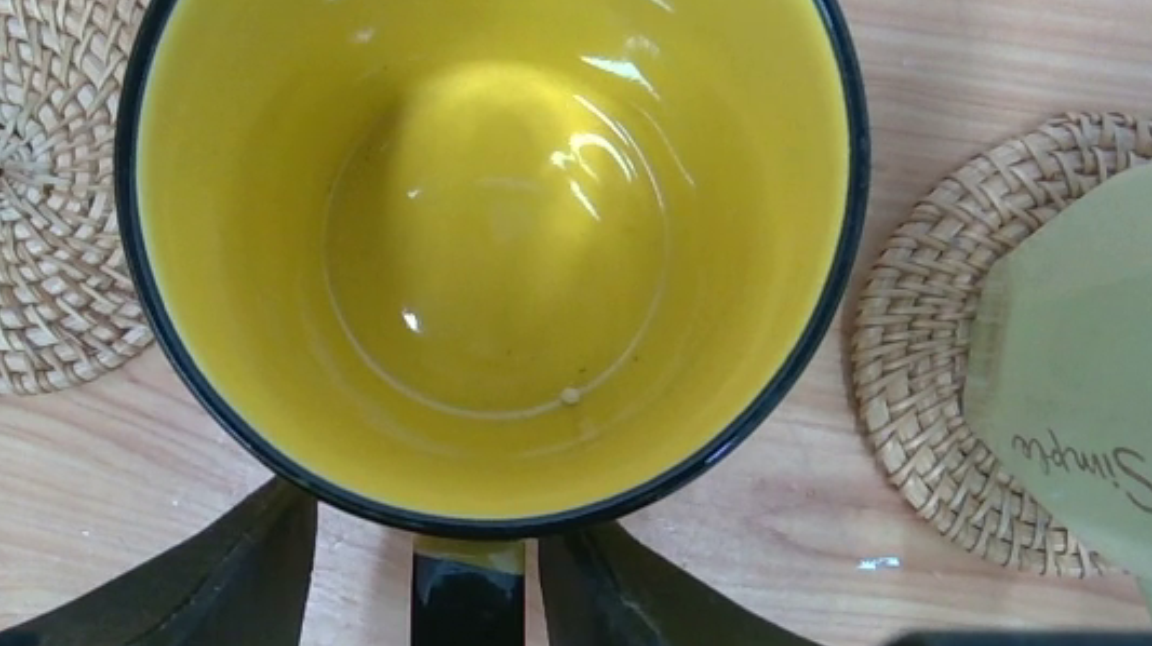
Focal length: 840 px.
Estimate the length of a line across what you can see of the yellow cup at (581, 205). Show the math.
True span ≈ 8.7 cm
Opposite edges: (119, 205), (863, 205)
Apparent span = 863 - 119 = 744 px
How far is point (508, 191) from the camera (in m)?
0.157
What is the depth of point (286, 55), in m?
0.121
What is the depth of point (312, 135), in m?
0.138
